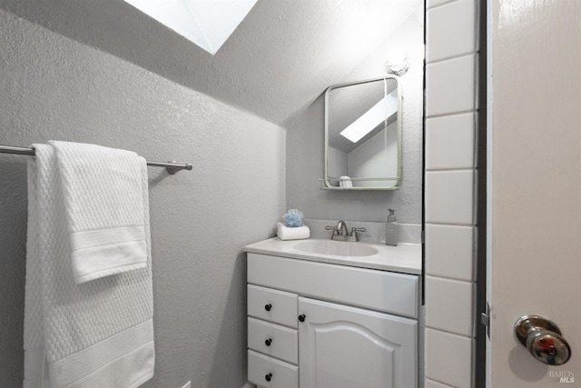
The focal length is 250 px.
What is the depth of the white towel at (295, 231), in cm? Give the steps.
Edge pixels: (276, 231), (310, 233)
Actual size ≈ 20.6 cm
Size in the image = √((310 - 276)² + (233 - 231)²) = 34 px
Distance = focal length × actual size / size in the image = 250 × 20.6 / 34 = 151.5 cm
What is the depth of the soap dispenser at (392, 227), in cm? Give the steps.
Edge pixels: (391, 208), (391, 246)
Actual size ≈ 20.0 cm
Size in the image = 246 - 208 = 38 px
Distance = focal length × actual size / size in the image = 250 × 20.0 / 38 = 131.6 cm
